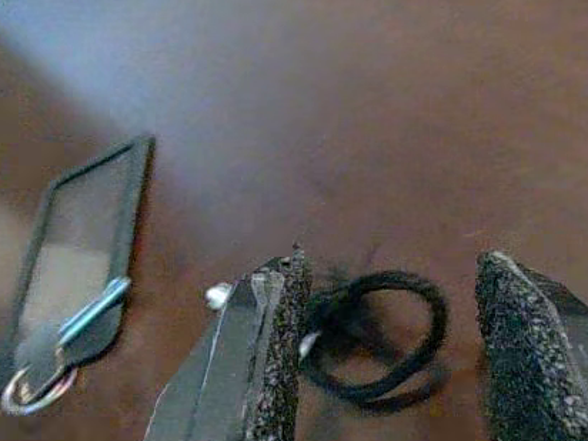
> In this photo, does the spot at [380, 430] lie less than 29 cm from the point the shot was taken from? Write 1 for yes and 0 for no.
1
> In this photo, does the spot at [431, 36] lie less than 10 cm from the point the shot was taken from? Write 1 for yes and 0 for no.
0
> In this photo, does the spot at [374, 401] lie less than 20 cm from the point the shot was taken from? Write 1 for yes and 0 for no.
1
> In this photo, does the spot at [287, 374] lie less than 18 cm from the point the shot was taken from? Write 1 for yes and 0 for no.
1
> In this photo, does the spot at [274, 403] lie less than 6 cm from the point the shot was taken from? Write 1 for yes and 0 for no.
0
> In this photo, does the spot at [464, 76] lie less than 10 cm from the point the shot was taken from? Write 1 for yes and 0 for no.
0
